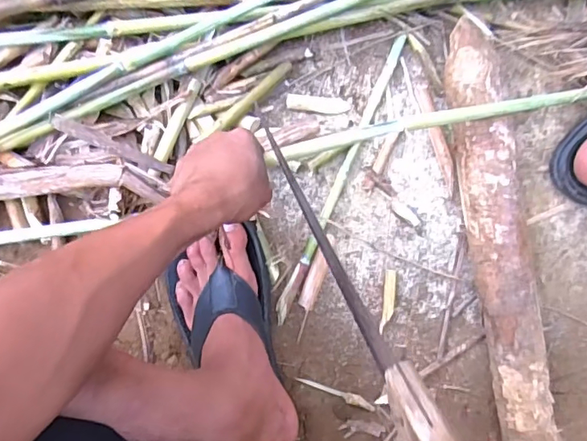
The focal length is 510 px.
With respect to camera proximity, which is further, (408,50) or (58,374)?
(408,50)

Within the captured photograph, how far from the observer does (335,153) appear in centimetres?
57.9

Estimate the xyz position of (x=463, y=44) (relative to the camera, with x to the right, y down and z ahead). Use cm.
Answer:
(18.4, -19.0, 55.2)

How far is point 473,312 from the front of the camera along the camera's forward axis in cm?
59.7

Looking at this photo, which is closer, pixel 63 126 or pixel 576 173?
pixel 63 126

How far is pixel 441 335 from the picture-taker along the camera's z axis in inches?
23.48

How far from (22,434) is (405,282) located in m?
0.430

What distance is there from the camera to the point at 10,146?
0.535 meters

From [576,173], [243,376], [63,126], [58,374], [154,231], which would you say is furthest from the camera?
[576,173]

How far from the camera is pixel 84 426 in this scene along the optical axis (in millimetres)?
385

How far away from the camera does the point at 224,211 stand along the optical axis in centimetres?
40.8

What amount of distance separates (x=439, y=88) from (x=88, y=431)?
0.496 metres

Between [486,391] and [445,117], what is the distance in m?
0.327

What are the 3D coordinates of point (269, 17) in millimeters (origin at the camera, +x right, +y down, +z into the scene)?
(-25, -213, 536)

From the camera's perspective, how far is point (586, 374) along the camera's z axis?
616mm

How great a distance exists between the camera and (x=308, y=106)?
22.90 inches

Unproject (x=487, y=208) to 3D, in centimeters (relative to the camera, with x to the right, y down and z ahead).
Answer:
(20.9, -1.3, 55.0)

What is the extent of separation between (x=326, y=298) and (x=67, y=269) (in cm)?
34.1

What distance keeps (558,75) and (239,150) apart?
1.242 feet

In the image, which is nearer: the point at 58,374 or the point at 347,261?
the point at 58,374

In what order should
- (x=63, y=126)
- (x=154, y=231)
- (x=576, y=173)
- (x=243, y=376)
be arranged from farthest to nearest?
(x=576, y=173) → (x=63, y=126) → (x=243, y=376) → (x=154, y=231)

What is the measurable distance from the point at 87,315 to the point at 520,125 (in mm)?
526

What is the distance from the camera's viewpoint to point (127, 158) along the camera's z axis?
0.535 metres
